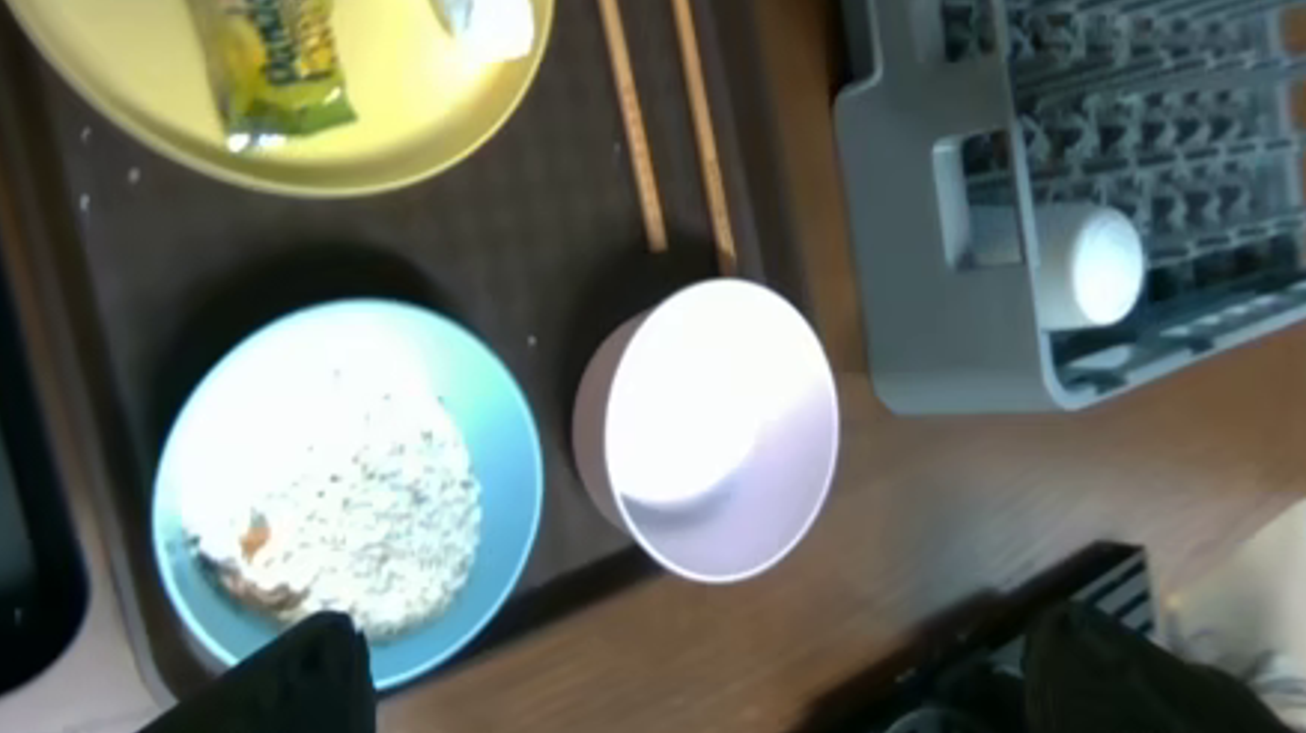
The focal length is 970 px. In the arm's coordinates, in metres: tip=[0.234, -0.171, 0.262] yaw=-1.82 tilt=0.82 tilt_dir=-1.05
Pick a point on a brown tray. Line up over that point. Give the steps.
Brown tray: at (499, 242)
Going straight down, the gripper lands at: (181, 472)
Error right in the picture ≈ 0.111 m
Error up in the picture ≈ 0.083 m
Picture right, in the arm's axes = (cos(yaw), sin(yaw)) = (cos(-1.82), sin(-1.82)) = (-0.247, -0.969)
Picture up, in the arm's axes = (-sin(yaw), cos(yaw)) = (0.969, -0.247)
Move = error right · picture right + error up · picture up = 0.111 · (-0.247, -0.969) + 0.083 · (0.969, -0.247) = (0.053, -0.128) m
Goal = tip + move = (0.234, -0.171) + (0.053, -0.128) = (0.287, -0.299) m
Length of the move = √(0.053² + (-0.128)²) = 0.139 m
Lined up before the move (within 0.02 m)? 0.139 ≥ 0.02, so no
